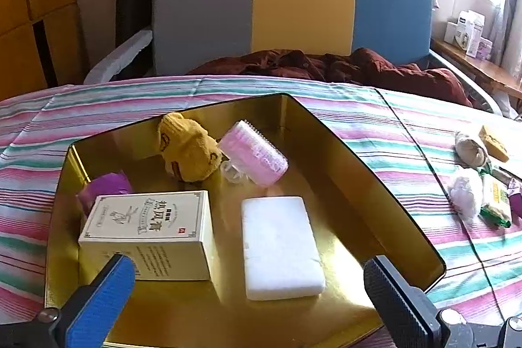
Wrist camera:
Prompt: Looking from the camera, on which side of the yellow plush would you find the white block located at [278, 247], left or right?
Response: Right.

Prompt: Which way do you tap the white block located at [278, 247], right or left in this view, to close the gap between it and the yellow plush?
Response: Left.

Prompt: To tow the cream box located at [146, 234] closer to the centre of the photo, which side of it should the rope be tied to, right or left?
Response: Right.

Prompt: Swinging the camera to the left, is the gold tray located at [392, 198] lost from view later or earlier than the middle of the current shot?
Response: Earlier.

